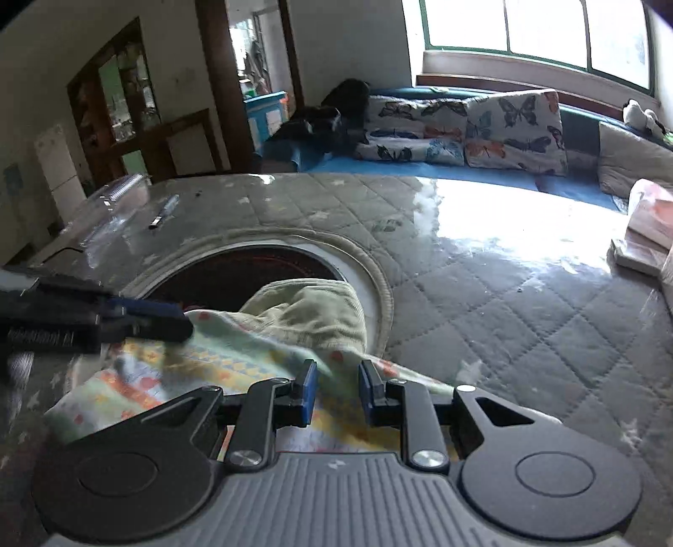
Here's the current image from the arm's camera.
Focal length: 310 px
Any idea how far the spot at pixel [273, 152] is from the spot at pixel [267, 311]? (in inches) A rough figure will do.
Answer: They're about 53 inches apart.
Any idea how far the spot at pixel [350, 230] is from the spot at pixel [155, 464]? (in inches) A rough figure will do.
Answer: They're about 12 inches apart.
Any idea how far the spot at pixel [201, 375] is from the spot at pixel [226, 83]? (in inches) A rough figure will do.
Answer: They're about 111 inches apart.
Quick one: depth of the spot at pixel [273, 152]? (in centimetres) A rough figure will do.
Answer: It's about 137 centimetres away.
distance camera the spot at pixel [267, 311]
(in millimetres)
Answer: Estimated at 237 millimetres.
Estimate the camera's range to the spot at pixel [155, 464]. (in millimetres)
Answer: 48 millimetres from the camera.
